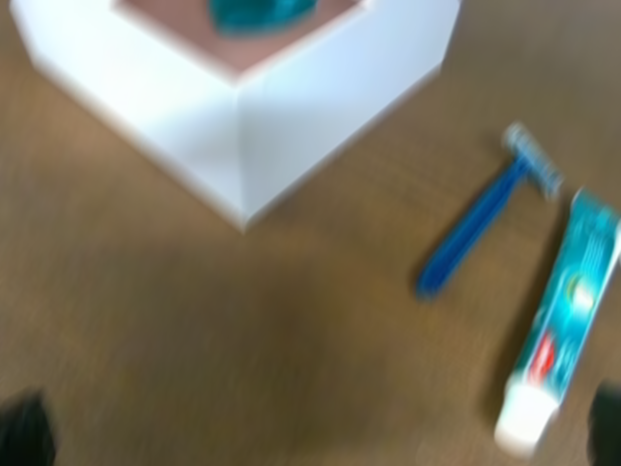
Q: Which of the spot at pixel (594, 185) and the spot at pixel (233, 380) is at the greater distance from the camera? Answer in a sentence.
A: I'd go with the spot at pixel (594, 185).
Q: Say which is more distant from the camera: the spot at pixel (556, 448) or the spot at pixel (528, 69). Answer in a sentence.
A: The spot at pixel (528, 69) is further away.
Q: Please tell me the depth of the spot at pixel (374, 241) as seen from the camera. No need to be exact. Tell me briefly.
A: About 28cm from the camera.
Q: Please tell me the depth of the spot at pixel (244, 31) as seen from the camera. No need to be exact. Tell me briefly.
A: Roughly 37cm.
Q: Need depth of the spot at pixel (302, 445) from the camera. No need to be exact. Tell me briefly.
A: Close to 22cm.
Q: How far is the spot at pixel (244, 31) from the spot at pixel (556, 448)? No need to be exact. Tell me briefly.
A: About 32cm, straight-line.
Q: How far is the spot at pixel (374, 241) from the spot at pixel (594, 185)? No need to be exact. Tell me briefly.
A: Best guess: 14cm.
